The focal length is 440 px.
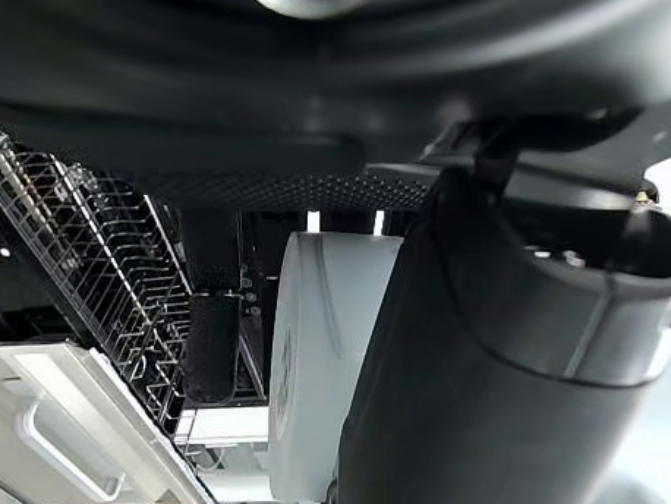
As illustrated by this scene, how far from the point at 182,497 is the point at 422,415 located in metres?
0.57

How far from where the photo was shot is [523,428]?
0.06 metres

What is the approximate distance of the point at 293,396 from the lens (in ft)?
0.35

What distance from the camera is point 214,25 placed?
4.8 cm

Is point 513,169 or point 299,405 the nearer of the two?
point 513,169

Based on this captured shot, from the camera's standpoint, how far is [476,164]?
6.4cm

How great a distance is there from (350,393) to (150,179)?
64 mm

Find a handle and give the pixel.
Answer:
(50, 444)

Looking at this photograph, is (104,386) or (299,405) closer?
(299,405)

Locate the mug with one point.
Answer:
[321, 361]

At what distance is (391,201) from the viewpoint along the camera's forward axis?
8.4 cm

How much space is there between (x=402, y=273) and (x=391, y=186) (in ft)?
0.06

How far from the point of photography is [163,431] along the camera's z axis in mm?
448

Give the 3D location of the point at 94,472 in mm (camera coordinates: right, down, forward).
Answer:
(-276, 251, 474)

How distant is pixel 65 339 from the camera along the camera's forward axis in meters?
0.36

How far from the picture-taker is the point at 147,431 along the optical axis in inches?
16.82

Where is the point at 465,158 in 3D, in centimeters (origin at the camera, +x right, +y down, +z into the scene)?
(1.8, -1.3, 6.4)
